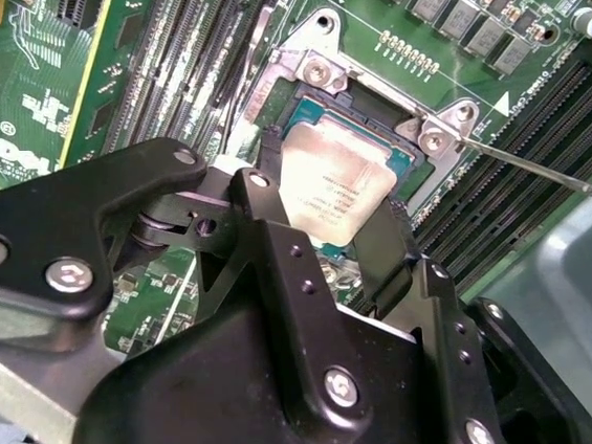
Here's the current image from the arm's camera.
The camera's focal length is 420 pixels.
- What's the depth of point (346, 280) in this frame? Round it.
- 18 centimeters
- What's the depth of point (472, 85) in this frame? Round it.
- 14 centimeters
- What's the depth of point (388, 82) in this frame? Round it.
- 14 centimeters
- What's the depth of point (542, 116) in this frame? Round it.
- 14 centimeters
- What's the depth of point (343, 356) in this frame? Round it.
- 7 centimeters
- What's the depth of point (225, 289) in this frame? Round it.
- 9 centimeters
